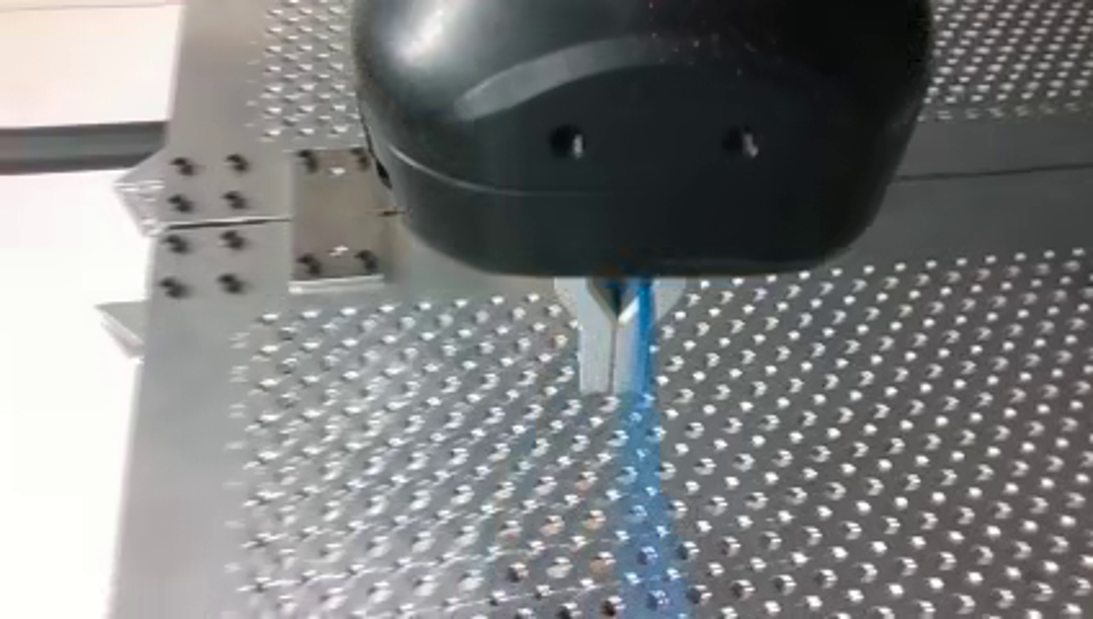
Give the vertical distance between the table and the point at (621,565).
0.000 metres
